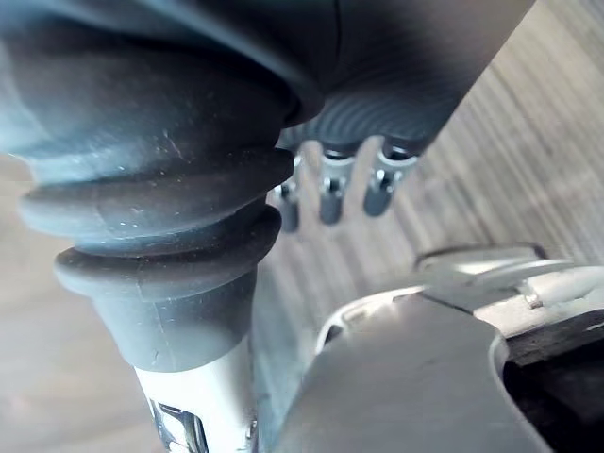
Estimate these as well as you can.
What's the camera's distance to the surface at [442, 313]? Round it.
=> 3in
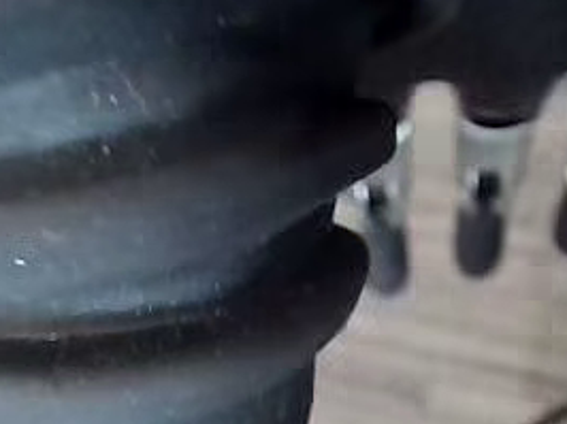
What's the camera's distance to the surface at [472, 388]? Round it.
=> 21in
